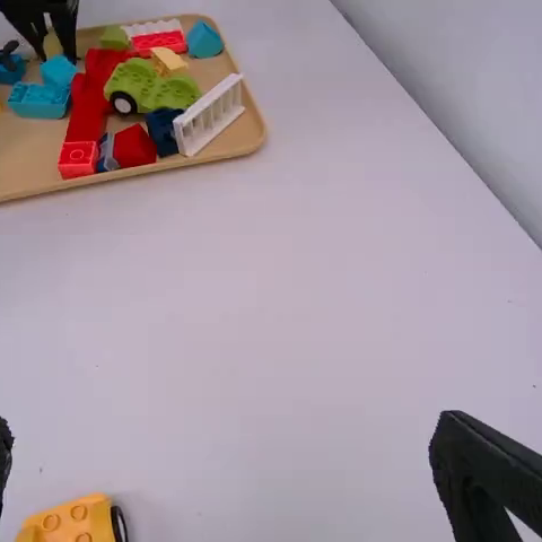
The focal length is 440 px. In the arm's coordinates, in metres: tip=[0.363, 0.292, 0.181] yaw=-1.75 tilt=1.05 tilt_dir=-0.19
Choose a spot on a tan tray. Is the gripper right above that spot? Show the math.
Tan tray: pixel (8, 164)
Where the gripper would land: (222, 527)
Gap right in the image ~ -0.212 m
Gap up in the image ~ 0.318 m
Image right, in the arm's axes = (cos(yaw), sin(yaw)) = (cos(-1.75), sin(-1.75)) = (-0.178, -0.984)
Image up, in the arm's axes = (-sin(yaw), cos(yaw)) = (0.984, -0.178)
Move = gap right * image right + gap up * image up = -0.212 * (-0.178, -0.984) + 0.318 * (0.984, -0.178) = (0.351, 0.152) m
Goal = tip + move = (0.363, 0.292) + (0.351, 0.152) = (0.714, 0.444) m
Length of the move = sqrt(0.351**2 + 0.152**2) = 0.382 m
Lined up (within 0.02 m)? 0.382 >= 0.02, so no
